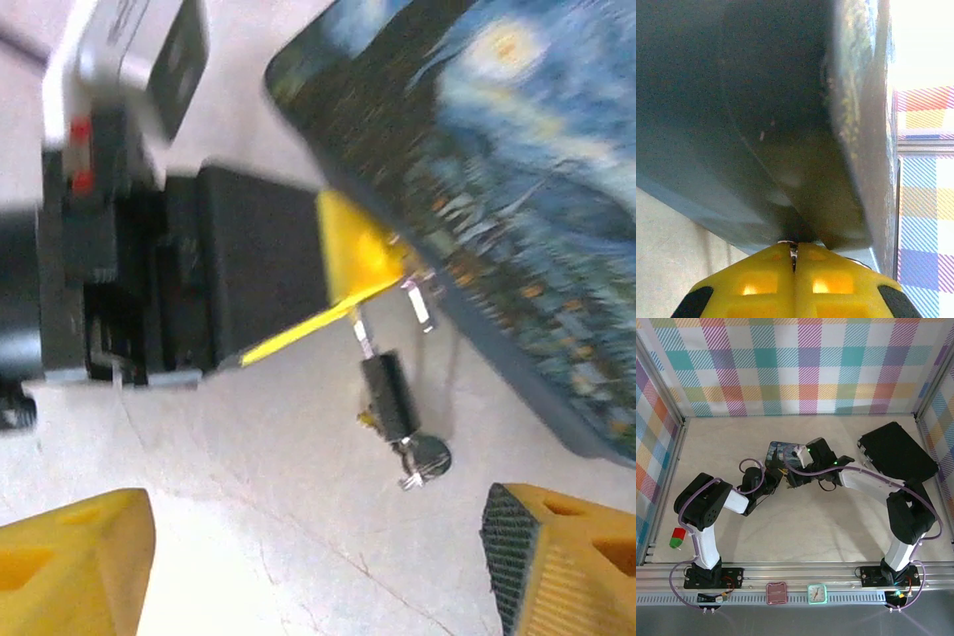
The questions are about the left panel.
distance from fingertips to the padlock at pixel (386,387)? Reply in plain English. Roughly 98 mm.
